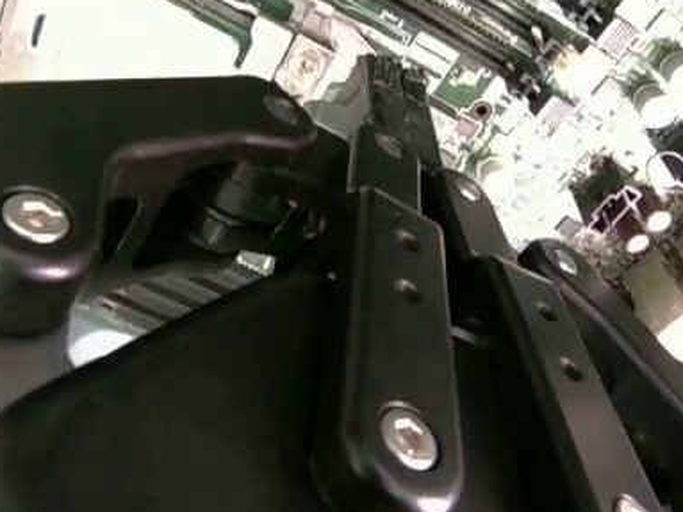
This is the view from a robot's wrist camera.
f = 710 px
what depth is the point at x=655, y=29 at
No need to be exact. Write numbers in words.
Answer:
one hundred sixty-five millimetres
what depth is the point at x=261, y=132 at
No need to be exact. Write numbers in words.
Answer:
one hundred nine millimetres
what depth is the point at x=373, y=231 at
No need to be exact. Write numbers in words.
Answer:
ninety-six millimetres
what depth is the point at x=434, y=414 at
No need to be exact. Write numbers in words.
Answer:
seventy-four millimetres
